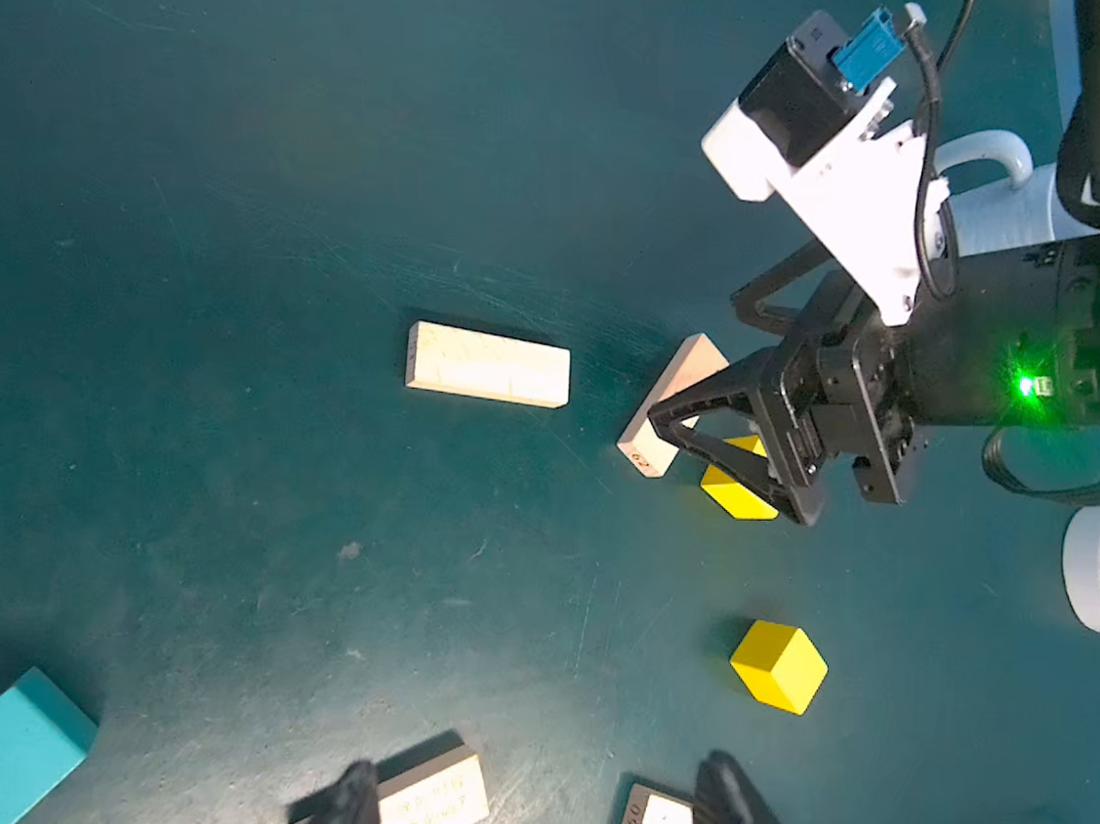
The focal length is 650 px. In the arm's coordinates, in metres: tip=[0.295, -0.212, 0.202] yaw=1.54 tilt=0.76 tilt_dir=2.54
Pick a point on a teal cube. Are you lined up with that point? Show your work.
Teal cube: at (6, 759)
Spot straight below the gripper: (311, 622)
Gap right in the picture ~ -0.089 m
Gap up in the picture ~ -0.027 m
Picture right, in the arm's axes = (cos(yaw), sin(yaw)) = (cos(1.54), sin(1.54)) = (0.031, 1.000)
Picture up, in the arm's axes = (-sin(yaw), cos(yaw)) = (-1.000, 0.031)
Move = gap right * picture right + gap up * picture up = -0.089 * (0.031, 1.000) + (-0.027) * (-1.000, 0.031) = (0.024, -0.090) m
Target = tip + move = (0.295, -0.212) + (0.024, -0.090) = (0.319, -0.302) m
Length of the move = sqrt(0.024**2 + (-0.090)**2) = 0.093 m
Lined up (within 0.02 m)? 0.093 >= 0.02, so no
